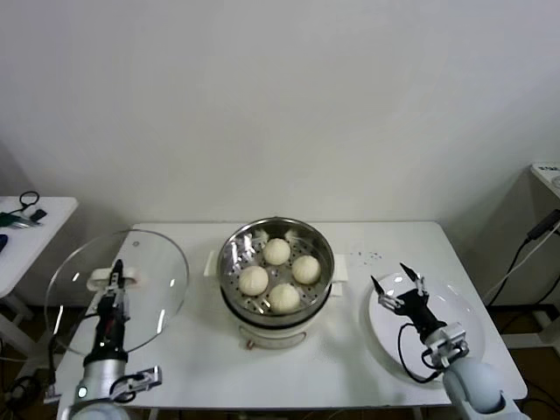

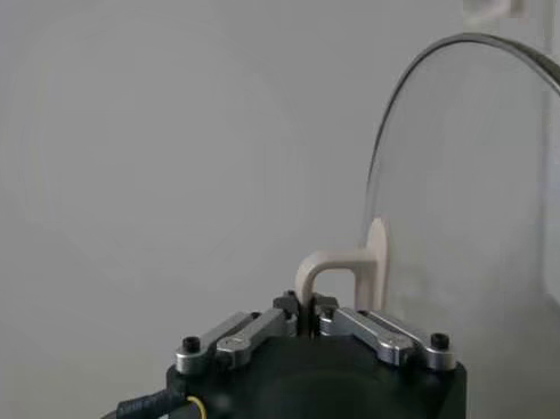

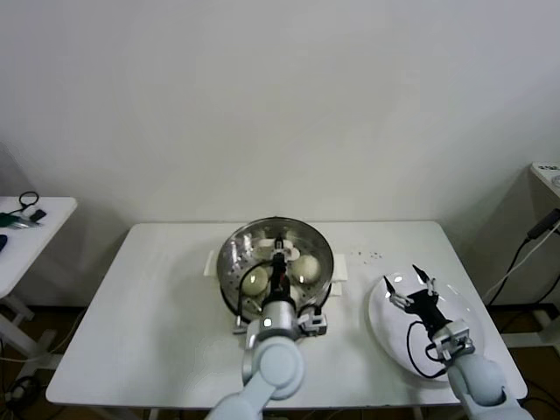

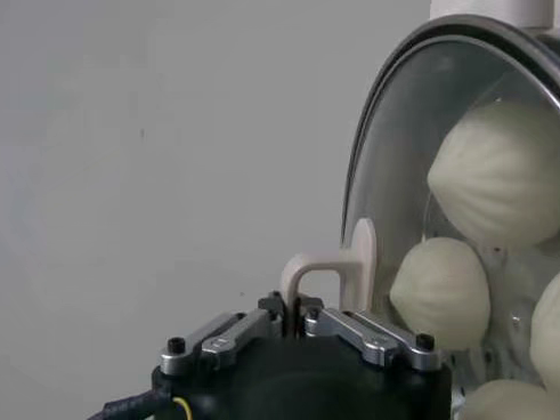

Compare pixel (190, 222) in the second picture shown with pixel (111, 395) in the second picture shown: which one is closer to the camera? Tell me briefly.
The nearer one is pixel (190, 222) in the second picture shown.
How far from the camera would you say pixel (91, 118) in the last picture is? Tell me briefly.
Its depth is about 49.8cm.
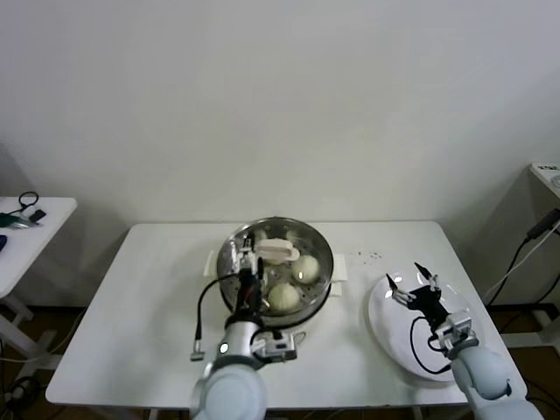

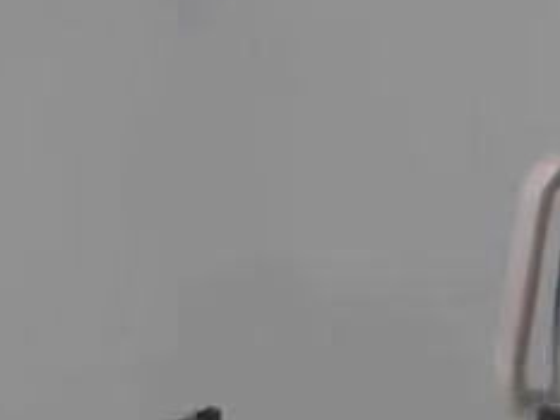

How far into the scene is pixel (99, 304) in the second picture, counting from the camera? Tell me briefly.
77.4cm from the camera.
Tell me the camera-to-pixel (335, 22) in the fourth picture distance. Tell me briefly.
It's 50.6cm away.
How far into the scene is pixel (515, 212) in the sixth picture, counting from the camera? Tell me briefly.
58.4cm.
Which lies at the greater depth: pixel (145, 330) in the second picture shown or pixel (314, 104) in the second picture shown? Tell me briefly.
The farther one is pixel (145, 330) in the second picture shown.
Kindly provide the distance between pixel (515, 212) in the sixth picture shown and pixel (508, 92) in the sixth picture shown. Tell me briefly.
They're about 9.0cm apart.
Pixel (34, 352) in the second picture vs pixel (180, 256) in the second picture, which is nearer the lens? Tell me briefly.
Pixel (180, 256) in the second picture, I think.
